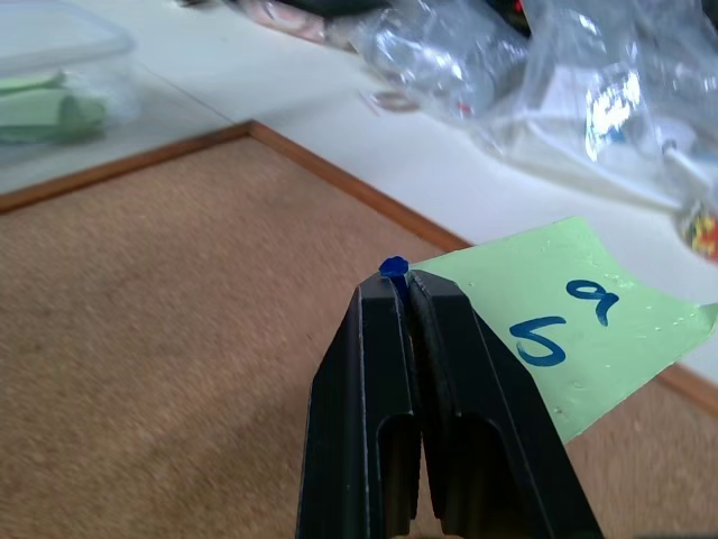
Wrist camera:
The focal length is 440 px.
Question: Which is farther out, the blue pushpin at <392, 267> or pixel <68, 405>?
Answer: pixel <68, 405>

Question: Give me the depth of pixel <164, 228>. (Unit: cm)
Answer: 26

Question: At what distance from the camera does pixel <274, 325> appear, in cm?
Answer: 22

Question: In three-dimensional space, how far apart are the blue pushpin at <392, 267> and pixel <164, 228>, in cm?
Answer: 21

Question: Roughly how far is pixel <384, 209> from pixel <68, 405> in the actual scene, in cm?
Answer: 21

